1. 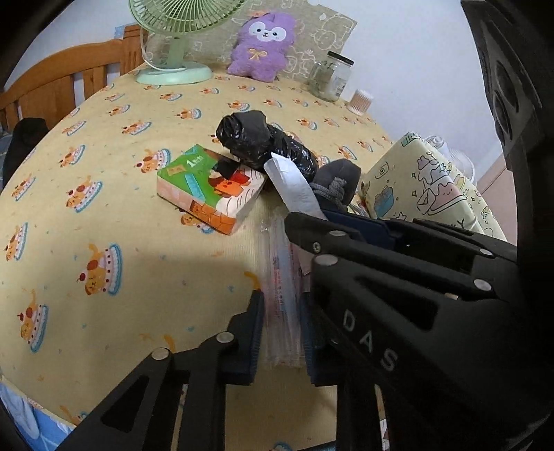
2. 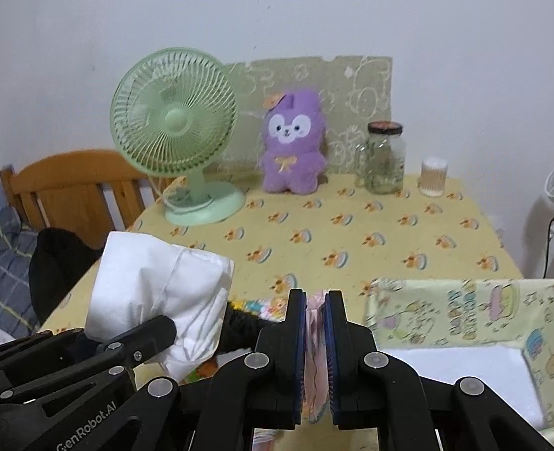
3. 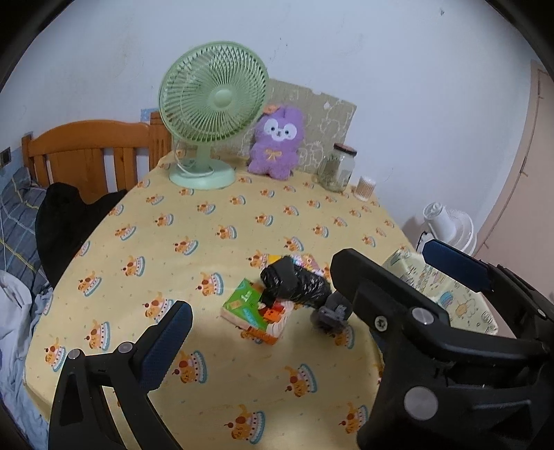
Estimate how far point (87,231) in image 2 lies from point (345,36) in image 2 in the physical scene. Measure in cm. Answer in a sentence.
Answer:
Going straight from point (345,36) in image 2 to point (87,231) in image 2 covers 101.6 cm.
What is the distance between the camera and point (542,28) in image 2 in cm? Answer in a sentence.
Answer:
Point (542,28) in image 2 lies at roughly 41.1 cm from the camera.
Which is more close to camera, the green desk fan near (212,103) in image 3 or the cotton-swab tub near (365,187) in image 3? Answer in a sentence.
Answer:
Of the two, the green desk fan near (212,103) in image 3 and the cotton-swab tub near (365,187) in image 3, the one nearest the camera is the green desk fan.
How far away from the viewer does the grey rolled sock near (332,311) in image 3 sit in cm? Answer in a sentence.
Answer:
The grey rolled sock near (332,311) in image 3 sits 23.2 cm from the camera.
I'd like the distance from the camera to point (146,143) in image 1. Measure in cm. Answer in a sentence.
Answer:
Point (146,143) in image 1 appears at a camera distance of 17.6 cm.
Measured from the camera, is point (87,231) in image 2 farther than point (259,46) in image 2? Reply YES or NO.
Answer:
YES
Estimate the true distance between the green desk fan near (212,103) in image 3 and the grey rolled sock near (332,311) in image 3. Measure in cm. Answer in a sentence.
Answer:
The Euclidean distance from the green desk fan near (212,103) in image 3 to the grey rolled sock near (332,311) in image 3 measures 37.1 cm.
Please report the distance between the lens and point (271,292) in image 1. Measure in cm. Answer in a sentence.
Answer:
The camera's distance to point (271,292) in image 1 comes out to 13.4 cm.
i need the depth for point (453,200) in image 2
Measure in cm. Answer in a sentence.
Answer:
Judging by eye, point (453,200) in image 2 is 55.5 cm from the camera.
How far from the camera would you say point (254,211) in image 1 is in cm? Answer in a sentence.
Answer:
The estimated depth of point (254,211) in image 1 from the camera is 17.1 cm.
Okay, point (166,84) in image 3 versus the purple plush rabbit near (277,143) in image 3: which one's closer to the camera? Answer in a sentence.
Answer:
Weighing point (166,84) in image 3 against the purple plush rabbit near (277,143) in image 3 for camera distance, the nearer is point (166,84) in image 3.
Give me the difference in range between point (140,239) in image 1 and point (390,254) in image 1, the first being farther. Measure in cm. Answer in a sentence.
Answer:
The additional distance from the camera to point (140,239) in image 1, beyond point (390,254) in image 1, is 6.0 cm.
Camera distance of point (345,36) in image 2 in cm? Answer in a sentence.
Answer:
The image puts point (345,36) in image 2 at a depth of 56.2 cm.
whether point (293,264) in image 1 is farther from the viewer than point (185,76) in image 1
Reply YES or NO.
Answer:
NO
